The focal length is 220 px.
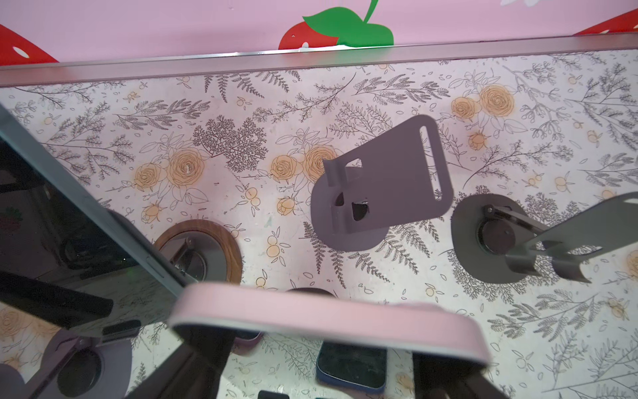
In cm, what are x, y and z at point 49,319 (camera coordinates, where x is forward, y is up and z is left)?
(12.8, -6.7, 15.2)

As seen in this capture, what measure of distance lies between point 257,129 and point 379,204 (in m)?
0.167

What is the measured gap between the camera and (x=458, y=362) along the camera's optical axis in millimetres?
60

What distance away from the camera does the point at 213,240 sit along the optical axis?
216 millimetres

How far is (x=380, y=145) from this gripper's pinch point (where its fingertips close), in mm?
110

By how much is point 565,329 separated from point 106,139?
0.500 m

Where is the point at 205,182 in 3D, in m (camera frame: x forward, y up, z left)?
(0.239, 0.012, 0.117)

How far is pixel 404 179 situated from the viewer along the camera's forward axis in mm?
138

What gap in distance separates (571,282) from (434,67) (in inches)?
9.88

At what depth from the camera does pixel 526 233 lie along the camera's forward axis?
0.735 ft

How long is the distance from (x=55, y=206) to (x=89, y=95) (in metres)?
0.269

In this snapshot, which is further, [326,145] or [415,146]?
[326,145]

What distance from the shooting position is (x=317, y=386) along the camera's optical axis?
0.197m

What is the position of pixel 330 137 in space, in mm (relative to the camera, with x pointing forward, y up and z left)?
(250, 59, -17)

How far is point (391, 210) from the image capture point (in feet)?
0.474

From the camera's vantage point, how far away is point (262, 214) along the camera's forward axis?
9.14 inches

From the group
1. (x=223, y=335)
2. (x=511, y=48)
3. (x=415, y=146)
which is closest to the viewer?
(x=223, y=335)

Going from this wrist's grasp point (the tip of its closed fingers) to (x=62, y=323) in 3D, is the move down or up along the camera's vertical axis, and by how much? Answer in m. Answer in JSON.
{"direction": "down", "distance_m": 0.022}

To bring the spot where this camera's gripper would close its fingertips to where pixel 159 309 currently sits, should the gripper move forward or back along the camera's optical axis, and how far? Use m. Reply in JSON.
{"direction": "forward", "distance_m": 0.049}

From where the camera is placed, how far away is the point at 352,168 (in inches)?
6.81

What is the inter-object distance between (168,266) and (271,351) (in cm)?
12.9

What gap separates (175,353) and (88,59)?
0.394 meters

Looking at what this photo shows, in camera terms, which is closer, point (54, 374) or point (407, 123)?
point (407, 123)

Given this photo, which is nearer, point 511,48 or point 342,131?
point 342,131

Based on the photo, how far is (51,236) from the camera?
3.66 inches

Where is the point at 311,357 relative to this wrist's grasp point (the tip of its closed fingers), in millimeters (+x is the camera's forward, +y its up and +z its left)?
(108, -88, 2)

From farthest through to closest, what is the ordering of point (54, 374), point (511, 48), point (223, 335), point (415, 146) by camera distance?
point (511, 48) → point (54, 374) → point (415, 146) → point (223, 335)
